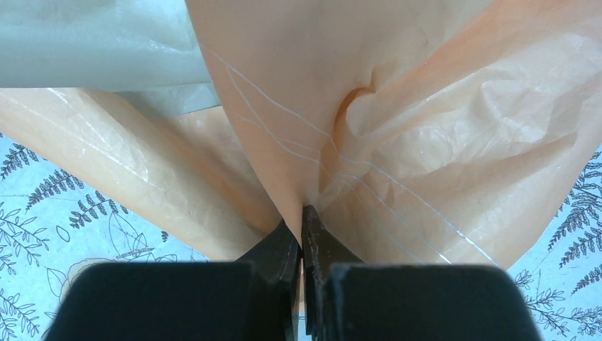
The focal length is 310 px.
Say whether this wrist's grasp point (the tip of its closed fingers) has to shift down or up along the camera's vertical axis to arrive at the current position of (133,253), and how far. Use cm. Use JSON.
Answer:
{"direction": "down", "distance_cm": 2.2}

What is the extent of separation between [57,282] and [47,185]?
0.050 m

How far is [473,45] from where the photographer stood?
13.6 cm

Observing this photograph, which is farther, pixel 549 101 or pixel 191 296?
pixel 549 101

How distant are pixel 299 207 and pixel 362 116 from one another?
0.050 meters

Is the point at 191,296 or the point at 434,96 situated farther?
the point at 434,96

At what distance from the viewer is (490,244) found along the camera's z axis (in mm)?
134

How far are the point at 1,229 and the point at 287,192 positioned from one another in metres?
0.143

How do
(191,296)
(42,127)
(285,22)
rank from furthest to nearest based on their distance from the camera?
(285,22)
(42,127)
(191,296)

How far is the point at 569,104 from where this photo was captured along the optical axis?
0.135 m

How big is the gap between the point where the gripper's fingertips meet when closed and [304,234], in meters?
0.044

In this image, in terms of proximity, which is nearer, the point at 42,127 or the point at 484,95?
the point at 42,127

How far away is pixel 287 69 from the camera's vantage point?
0.136 m

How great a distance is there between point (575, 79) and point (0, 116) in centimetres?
22.9

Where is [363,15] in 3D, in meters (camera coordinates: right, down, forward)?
(0.027, -0.070, 0.135)

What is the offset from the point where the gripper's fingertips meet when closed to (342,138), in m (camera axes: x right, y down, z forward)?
(0.019, -0.035, -0.005)

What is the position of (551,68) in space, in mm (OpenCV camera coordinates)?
(110, -47, 136)

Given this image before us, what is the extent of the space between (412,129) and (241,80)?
0.260ft

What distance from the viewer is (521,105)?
0.452ft

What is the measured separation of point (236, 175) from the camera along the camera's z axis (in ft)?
0.478

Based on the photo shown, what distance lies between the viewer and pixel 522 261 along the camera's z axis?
161mm

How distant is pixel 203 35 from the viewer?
0.122m

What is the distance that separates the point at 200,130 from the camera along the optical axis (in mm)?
140

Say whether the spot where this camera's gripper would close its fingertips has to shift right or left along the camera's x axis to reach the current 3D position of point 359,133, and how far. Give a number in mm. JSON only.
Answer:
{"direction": "right", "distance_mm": 27}

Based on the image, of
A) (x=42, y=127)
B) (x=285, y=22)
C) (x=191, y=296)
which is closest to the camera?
(x=191, y=296)

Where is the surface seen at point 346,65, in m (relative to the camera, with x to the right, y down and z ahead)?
(0.020, -0.050, 0.140)

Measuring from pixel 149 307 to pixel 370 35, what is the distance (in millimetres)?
139
